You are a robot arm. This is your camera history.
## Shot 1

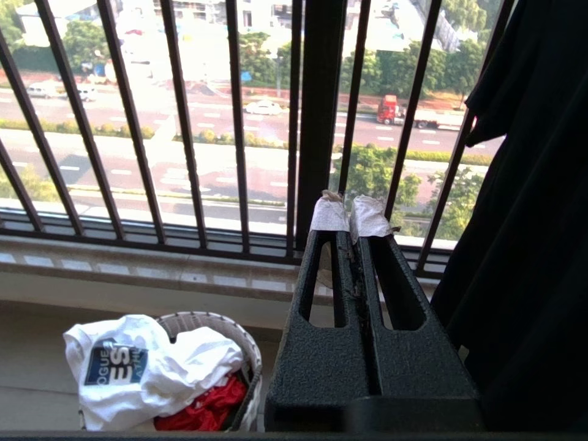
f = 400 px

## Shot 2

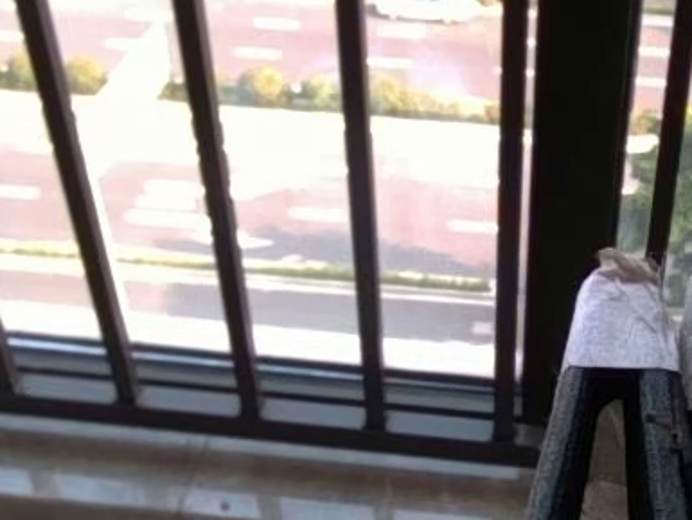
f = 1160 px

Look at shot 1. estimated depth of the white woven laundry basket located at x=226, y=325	97.6 cm
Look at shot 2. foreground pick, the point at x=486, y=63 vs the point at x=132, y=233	the point at x=486, y=63
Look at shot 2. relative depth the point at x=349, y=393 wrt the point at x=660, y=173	26.7 cm
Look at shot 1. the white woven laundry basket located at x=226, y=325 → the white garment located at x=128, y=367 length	23.3 cm
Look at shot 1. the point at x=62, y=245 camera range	123.8 cm
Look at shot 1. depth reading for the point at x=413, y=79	80.0 cm
